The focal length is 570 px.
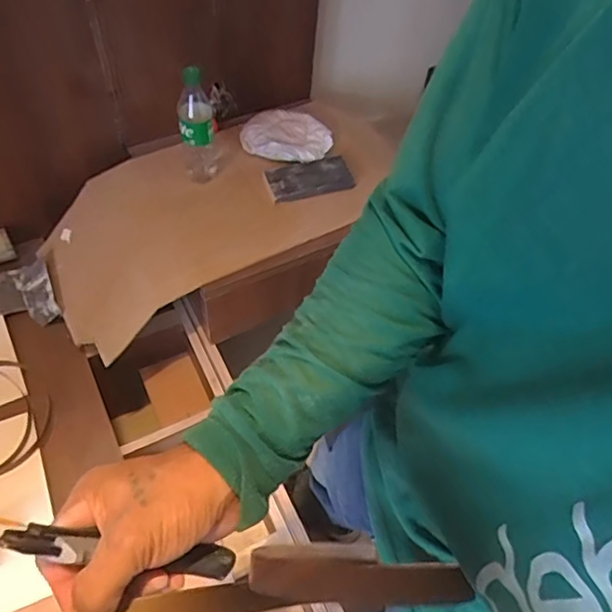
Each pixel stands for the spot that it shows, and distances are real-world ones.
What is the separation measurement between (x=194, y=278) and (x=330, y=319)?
2.284 feet

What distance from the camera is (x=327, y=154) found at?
1178mm

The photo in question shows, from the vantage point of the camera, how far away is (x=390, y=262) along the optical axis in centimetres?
38.9

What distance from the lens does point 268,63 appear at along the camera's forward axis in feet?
3.902

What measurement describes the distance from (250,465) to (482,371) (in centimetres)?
15.4

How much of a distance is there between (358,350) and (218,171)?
85.3cm

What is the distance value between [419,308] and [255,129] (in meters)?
0.903

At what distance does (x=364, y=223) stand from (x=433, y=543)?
25.3 cm

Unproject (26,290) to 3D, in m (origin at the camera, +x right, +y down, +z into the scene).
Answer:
(-0.562, -0.032, 1.143)

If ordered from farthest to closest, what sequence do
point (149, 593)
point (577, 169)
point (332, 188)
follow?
point (332, 188), point (149, 593), point (577, 169)

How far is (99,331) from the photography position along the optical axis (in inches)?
43.53

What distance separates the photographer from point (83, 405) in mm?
1108

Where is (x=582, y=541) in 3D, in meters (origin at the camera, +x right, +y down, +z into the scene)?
(0.125, 0.107, 0.258)

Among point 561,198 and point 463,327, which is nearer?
point 561,198

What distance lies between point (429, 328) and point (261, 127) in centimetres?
91.2

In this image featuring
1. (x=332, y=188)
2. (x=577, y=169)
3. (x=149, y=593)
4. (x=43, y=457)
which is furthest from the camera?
(x=332, y=188)

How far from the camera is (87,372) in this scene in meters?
1.148

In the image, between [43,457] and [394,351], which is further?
[43,457]

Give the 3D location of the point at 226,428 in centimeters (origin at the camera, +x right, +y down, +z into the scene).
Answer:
(-5.0, 7.7, 35.9)

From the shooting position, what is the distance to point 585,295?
0.813ft

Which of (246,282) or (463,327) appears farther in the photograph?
(246,282)

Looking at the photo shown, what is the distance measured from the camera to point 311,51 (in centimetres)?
127.5

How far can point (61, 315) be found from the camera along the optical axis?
115.3cm
